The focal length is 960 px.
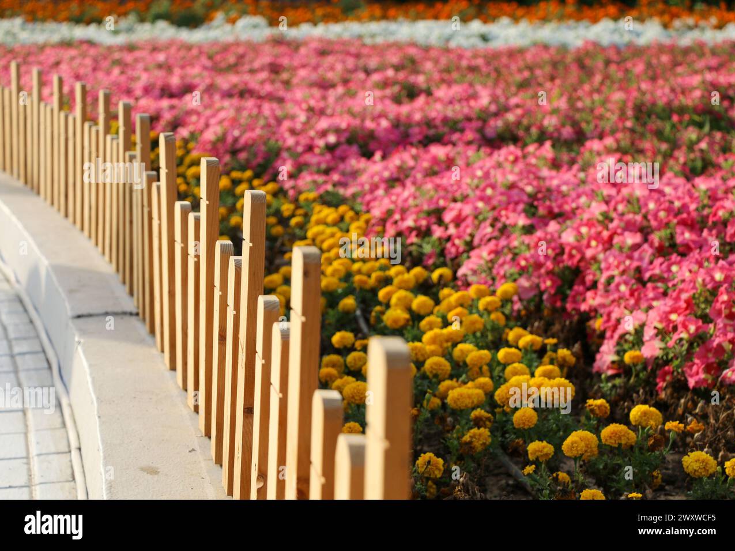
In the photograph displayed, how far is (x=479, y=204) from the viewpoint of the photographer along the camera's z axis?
183 inches

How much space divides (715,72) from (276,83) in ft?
12.5

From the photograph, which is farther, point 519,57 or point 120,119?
point 519,57

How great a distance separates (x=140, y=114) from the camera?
4.32 m

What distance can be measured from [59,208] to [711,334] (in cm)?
402

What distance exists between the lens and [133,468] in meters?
2.92

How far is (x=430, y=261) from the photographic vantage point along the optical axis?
15.3 ft

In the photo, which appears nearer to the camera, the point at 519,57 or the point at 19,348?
the point at 19,348

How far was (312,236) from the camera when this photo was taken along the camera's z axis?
4.97 meters

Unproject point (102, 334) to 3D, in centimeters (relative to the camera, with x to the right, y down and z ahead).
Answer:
(-111, 25, 400)

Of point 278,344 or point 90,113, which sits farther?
point 90,113

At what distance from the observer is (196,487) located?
2.85 meters

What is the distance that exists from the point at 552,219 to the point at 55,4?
14.2 metres

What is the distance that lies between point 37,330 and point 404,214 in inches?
77.9

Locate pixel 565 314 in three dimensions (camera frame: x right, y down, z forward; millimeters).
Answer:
(852, 170, 4111)

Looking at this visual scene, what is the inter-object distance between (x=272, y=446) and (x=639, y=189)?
2.59m

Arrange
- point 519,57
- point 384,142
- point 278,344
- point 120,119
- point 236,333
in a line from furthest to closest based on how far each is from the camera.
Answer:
point 519,57
point 384,142
point 120,119
point 236,333
point 278,344

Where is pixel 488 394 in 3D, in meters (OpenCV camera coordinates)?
(0.43, 0.42, 3.36)

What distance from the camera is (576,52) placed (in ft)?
32.6

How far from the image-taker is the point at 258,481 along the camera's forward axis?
2483mm

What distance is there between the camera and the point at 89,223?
17.4 ft

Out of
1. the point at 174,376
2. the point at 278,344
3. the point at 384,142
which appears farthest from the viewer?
the point at 384,142

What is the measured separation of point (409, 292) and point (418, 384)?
28.4 inches
